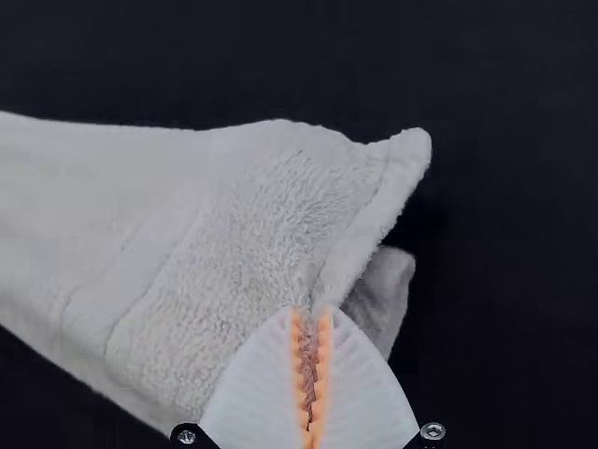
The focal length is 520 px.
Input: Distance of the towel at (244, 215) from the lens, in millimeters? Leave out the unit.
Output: 177
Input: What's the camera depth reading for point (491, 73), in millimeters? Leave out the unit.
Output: 186
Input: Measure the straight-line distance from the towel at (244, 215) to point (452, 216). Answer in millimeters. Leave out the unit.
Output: 71
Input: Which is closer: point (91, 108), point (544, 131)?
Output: point (544, 131)
